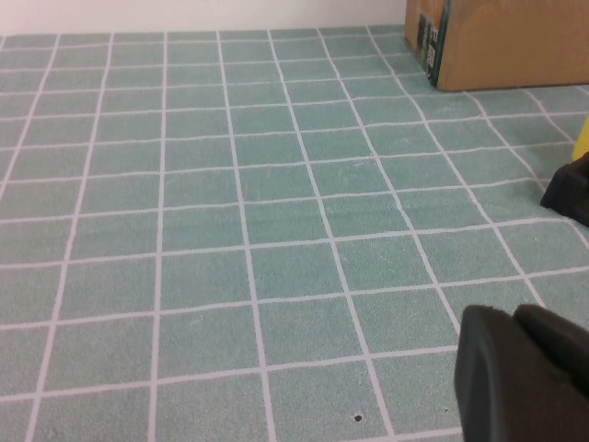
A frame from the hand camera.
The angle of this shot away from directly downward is 49 degrees.
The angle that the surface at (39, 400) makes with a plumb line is 90 degrees.
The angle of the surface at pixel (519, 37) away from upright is 1 degree.
